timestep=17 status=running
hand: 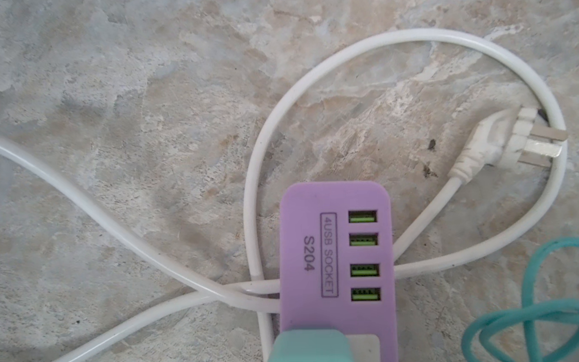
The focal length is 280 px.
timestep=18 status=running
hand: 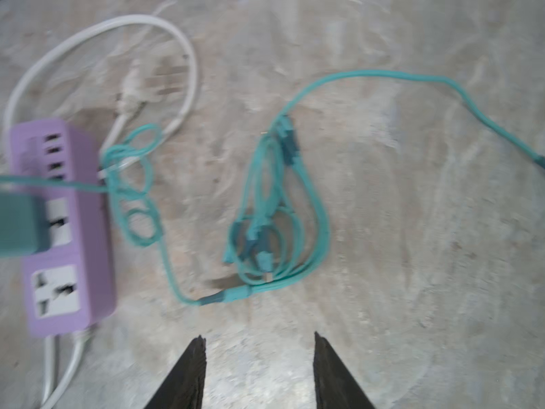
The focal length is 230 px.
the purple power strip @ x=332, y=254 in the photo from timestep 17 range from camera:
0.118 m
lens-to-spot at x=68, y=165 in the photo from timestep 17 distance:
0.191 m
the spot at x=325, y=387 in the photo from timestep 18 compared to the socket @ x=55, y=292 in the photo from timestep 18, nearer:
the spot at x=325, y=387 in the photo from timestep 18
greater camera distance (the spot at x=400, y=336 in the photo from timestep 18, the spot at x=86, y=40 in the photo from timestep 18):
the spot at x=86, y=40 in the photo from timestep 18
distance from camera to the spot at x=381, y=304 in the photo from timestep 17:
0.109 m
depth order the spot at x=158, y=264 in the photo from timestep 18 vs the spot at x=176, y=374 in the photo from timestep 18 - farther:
the spot at x=158, y=264 in the photo from timestep 18
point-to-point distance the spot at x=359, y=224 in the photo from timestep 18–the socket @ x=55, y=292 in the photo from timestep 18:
0.249 m
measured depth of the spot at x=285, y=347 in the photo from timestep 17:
0.080 m
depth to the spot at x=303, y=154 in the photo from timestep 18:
0.213 m
